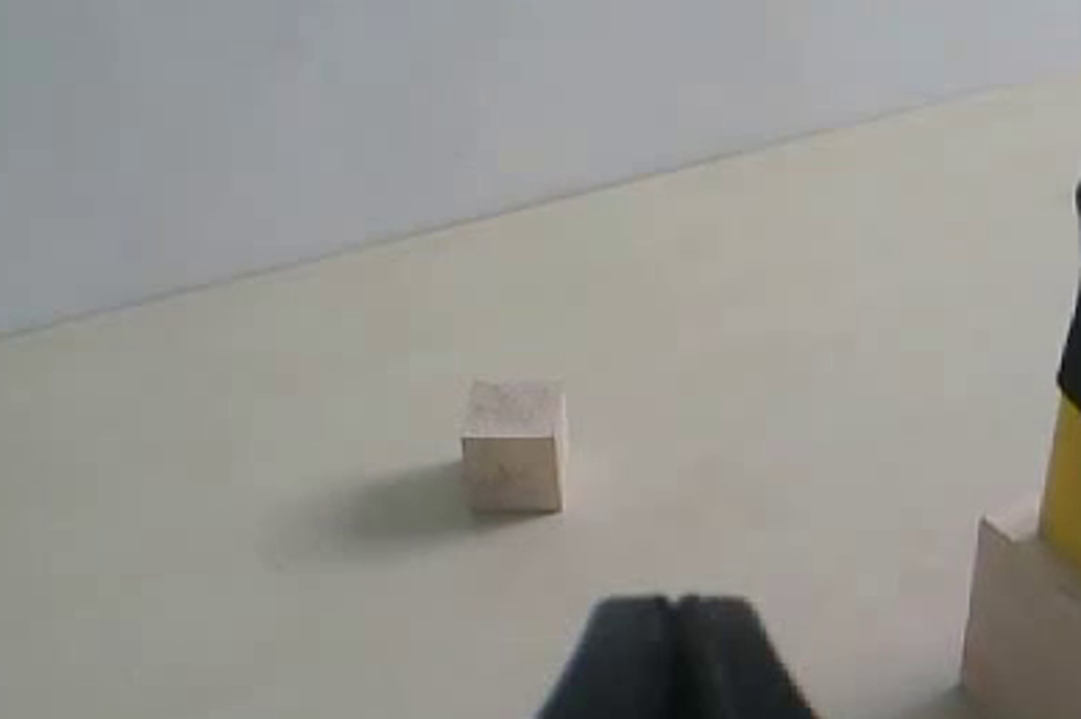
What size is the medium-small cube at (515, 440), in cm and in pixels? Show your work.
Physical size ≈ 5.3 cm
Edges: (515, 383), (515, 511)
Apparent size = 511 − 383 = 128 px
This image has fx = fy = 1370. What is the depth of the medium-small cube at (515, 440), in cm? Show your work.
Depth = focal length × physical size ÷ apparent size = 1370 × 5.3 ÷ 128 = 56.7 cm
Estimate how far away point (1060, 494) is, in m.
0.422
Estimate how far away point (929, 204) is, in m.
0.777
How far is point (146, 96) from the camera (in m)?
0.659
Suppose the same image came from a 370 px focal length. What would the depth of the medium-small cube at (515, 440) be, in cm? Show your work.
Depth = focal length × physical size ÷ apparent size = 370 × 5.3 ÷ 128 = 15.3 cm
